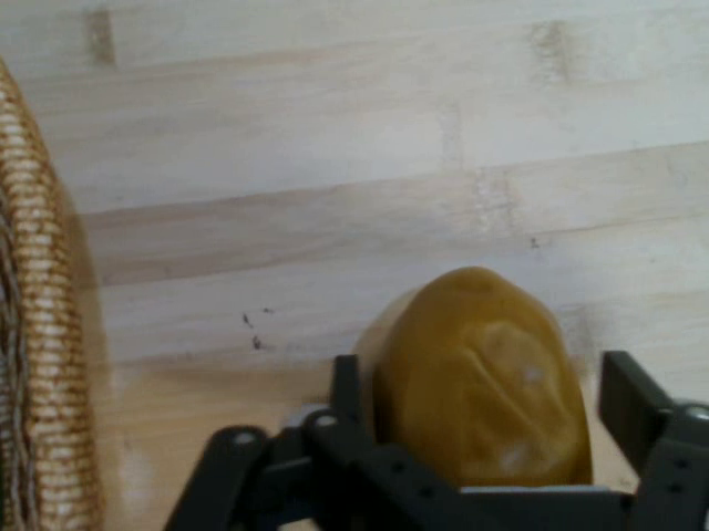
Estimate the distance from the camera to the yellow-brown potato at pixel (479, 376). approx. 160 mm
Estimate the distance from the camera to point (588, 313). approx. 217 mm
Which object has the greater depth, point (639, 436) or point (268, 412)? point (268, 412)
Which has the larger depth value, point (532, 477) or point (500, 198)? point (500, 198)
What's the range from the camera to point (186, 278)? approx. 215 mm
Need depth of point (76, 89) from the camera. approx. 223 mm
